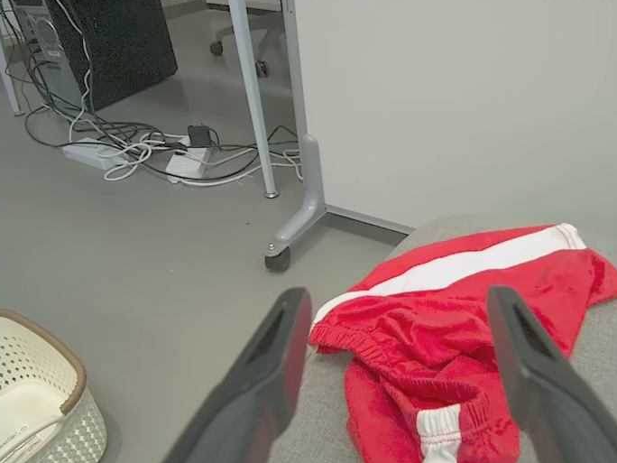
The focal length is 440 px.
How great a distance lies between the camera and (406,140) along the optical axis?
2.884 ft

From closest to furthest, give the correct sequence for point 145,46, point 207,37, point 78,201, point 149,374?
point 149,374 < point 78,201 < point 145,46 < point 207,37

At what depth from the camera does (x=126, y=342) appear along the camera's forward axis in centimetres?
92.2

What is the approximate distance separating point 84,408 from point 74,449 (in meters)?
0.057

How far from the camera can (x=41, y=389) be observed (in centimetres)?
83.0

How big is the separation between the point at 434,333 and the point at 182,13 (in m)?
4.137

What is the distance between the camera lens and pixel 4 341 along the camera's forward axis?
81.0 cm

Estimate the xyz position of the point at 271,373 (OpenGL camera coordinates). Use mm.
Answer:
(-6, -25, -79)

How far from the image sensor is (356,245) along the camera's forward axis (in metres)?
1.090

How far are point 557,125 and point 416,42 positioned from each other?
0.280m

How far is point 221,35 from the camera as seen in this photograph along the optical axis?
3011 millimetres

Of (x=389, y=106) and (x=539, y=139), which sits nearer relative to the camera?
(x=539, y=139)

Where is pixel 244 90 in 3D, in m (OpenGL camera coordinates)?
(-0.276, 0.631, -2.162)

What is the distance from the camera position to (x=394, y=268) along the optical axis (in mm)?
427

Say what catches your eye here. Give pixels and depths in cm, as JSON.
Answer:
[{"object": "garment", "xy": [429, 347], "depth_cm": 30.1}]

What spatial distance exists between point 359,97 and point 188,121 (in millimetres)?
1158

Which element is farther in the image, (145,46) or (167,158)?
(145,46)

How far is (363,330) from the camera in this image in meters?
0.327
